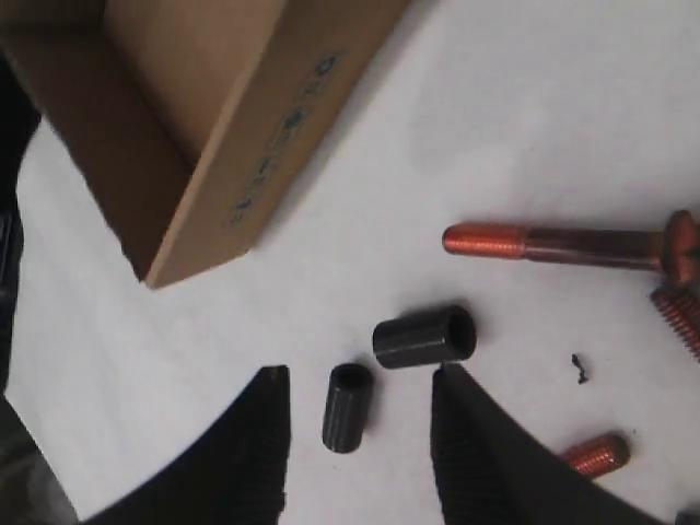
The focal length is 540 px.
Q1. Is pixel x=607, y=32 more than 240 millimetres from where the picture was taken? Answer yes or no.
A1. No.

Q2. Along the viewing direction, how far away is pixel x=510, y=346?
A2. 176 millimetres.

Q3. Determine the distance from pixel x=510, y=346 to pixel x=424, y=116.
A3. 80 millimetres.

